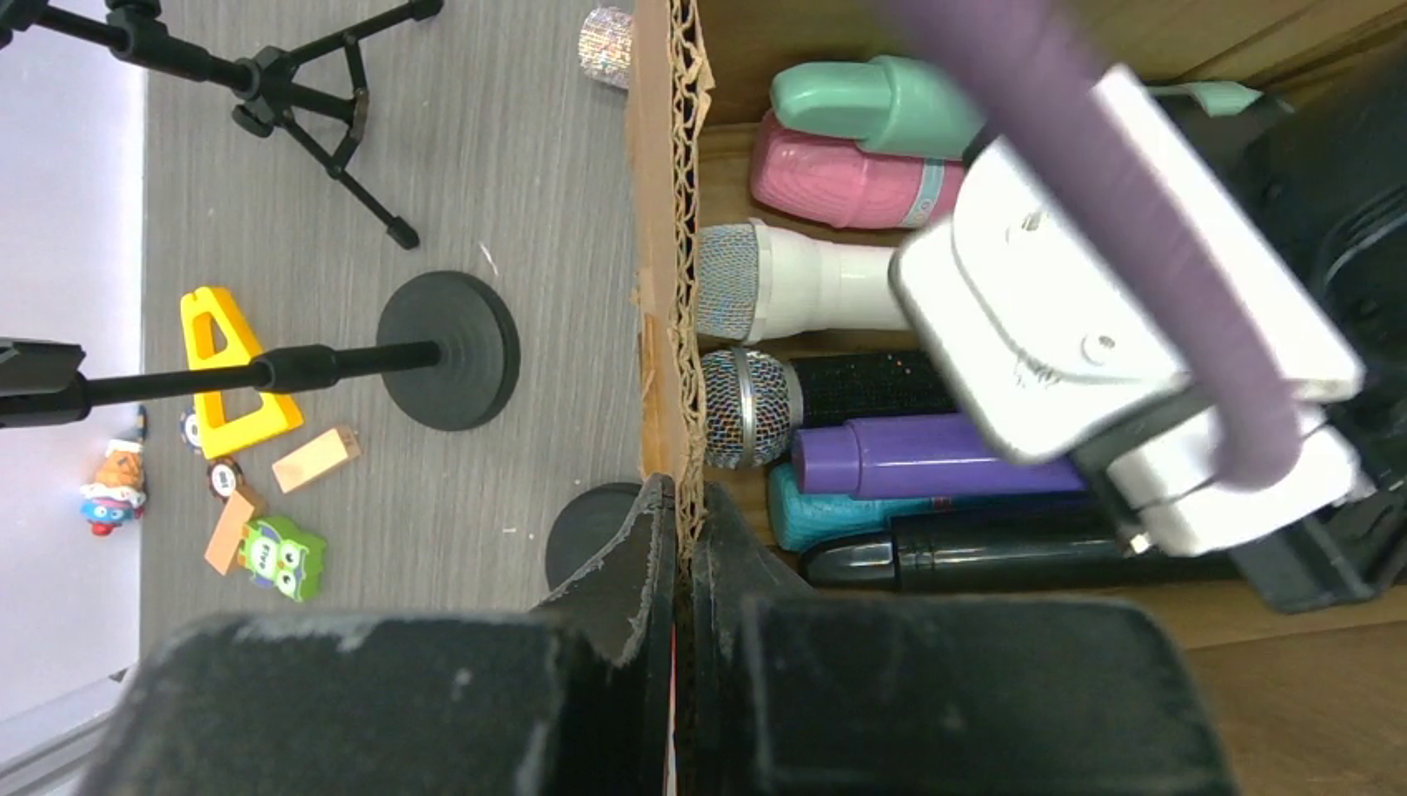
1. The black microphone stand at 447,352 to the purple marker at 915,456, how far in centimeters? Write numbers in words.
thirty-three centimetres
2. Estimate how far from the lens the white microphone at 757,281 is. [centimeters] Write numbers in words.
twenty-seven centimetres
